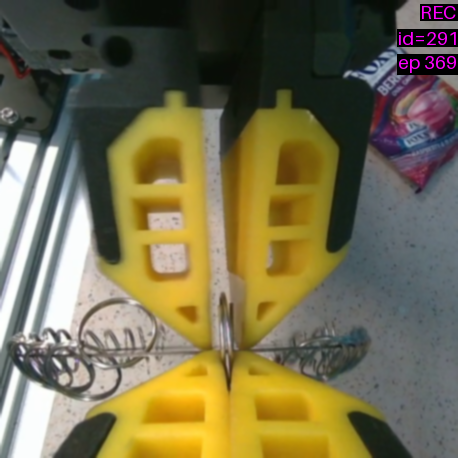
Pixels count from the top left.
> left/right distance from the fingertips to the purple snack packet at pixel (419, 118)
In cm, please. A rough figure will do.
19cm to the right.
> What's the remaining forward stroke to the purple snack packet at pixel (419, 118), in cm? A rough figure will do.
31cm.
